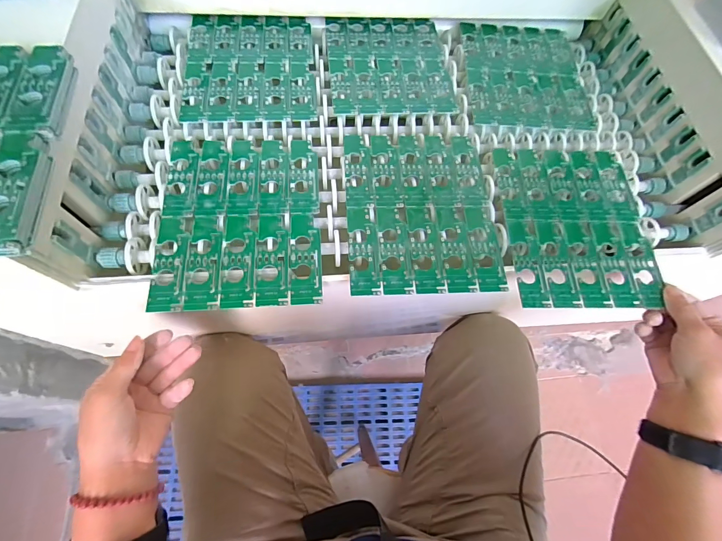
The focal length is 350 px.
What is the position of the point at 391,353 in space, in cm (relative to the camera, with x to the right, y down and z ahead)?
(11.0, 30.0, 127.2)

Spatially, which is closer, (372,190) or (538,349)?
(372,190)

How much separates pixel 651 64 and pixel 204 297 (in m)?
0.658

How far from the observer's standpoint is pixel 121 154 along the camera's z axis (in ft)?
1.404

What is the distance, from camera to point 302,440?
503mm

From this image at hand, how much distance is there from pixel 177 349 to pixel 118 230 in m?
0.151

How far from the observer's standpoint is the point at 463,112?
490 millimetres

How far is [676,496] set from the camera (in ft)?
1.087

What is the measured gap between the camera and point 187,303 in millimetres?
343

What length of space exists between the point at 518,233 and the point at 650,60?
35.0cm

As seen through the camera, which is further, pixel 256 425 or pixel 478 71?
pixel 478 71

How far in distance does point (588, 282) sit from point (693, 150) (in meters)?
0.238

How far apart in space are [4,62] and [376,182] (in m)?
0.358

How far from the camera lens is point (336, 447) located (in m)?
1.119

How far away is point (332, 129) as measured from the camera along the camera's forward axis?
1.527 ft

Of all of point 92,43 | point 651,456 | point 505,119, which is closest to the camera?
point 651,456

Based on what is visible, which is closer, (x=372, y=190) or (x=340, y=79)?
(x=372, y=190)

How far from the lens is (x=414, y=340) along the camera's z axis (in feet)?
4.203

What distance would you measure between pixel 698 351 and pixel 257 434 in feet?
1.623

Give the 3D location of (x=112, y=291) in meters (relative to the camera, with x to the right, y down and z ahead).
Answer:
(-0.387, 0.033, 0.550)

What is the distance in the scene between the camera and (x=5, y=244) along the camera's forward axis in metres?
0.246

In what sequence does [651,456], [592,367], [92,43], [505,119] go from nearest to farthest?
[651,456] < [92,43] < [505,119] < [592,367]

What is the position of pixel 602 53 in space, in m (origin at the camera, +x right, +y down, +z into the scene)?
(0.394, -0.353, 0.575)
